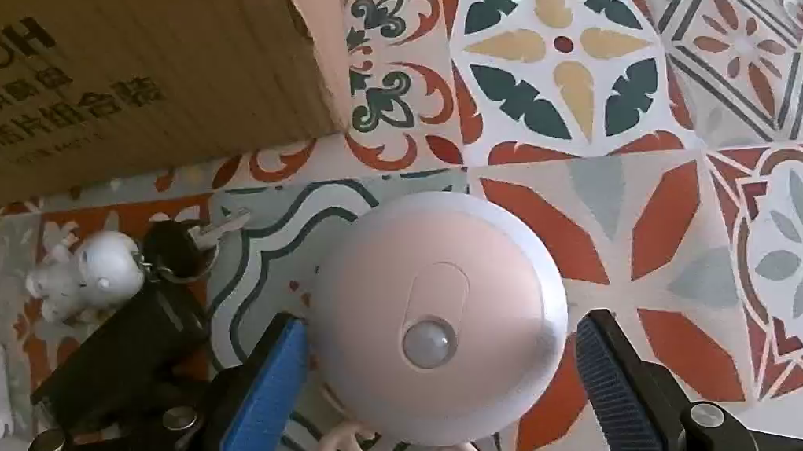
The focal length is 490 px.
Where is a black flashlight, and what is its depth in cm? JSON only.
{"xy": [119, 361], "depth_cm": 11.4}
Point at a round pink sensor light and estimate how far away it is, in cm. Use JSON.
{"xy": [441, 321], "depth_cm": 11.5}
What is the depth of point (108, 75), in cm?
10.1
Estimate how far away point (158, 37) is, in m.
0.10
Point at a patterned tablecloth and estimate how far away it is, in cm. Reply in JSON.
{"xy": [591, 62], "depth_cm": 17.9}
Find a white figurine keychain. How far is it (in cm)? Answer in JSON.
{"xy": [87, 270], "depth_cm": 12.4}
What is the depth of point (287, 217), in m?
0.16
